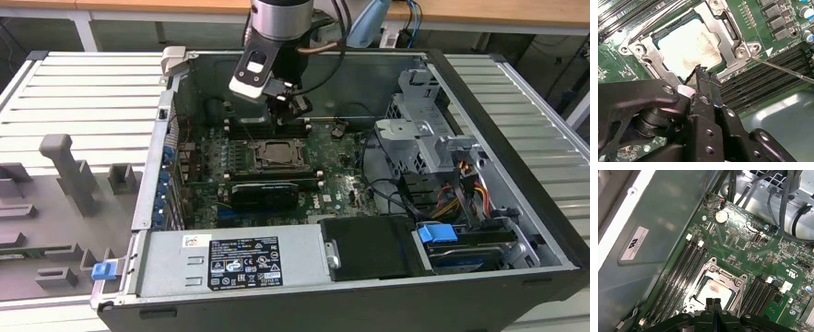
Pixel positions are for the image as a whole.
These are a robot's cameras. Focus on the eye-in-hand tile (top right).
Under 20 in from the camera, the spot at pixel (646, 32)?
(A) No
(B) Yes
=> B
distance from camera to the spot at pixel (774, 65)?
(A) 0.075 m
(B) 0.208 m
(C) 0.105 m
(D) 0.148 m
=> B
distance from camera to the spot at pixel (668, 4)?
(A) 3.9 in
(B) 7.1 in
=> B
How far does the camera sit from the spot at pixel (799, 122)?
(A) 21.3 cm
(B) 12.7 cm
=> A
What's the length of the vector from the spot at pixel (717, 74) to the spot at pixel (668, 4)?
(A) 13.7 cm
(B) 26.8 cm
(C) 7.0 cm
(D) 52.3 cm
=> C
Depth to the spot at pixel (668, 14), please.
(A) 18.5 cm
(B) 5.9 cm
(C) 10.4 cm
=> A
